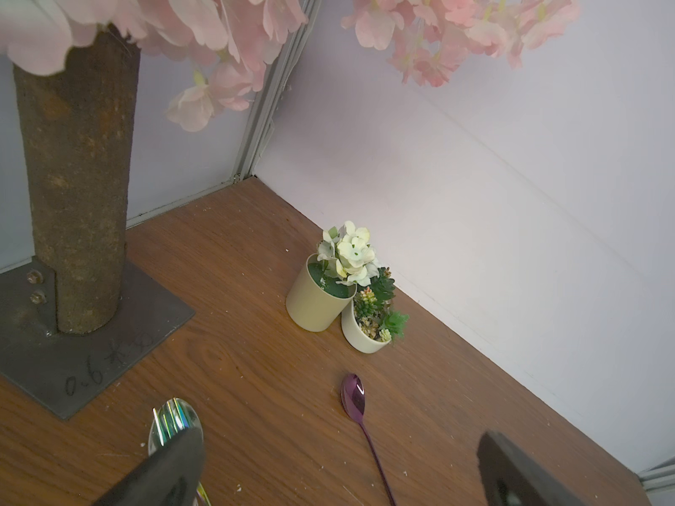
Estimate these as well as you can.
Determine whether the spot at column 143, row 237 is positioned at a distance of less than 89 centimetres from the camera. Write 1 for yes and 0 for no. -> 1
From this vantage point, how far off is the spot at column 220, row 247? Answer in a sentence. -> The spot at column 220, row 247 appears at a camera distance of 43.9 centimetres.
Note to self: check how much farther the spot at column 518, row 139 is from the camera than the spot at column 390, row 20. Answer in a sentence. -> The spot at column 518, row 139 is more remote from the camera than the spot at column 390, row 20 by 31.0 centimetres.
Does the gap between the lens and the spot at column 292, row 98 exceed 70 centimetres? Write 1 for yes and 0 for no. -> 0
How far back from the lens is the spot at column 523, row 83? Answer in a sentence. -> The spot at column 523, row 83 is at a depth of 45.1 centimetres.
